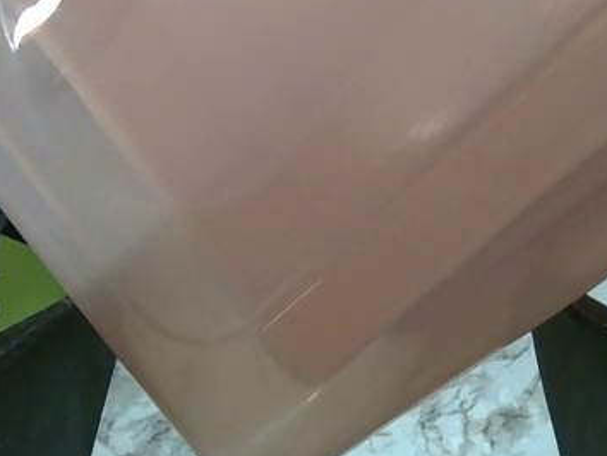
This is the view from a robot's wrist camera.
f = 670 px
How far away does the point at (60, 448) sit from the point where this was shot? 11.7 cm
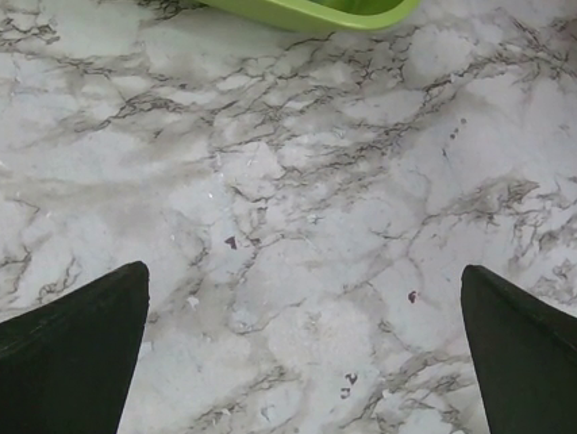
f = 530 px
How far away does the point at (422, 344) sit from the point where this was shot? 41.7 cm
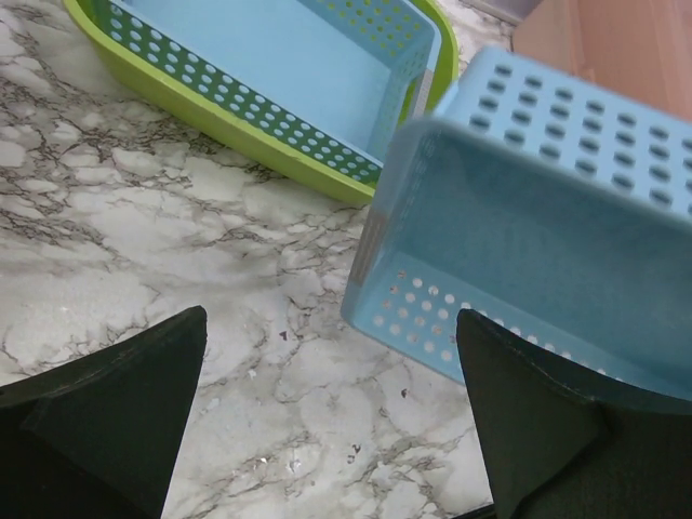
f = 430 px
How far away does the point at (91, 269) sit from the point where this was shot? 33.8 cm
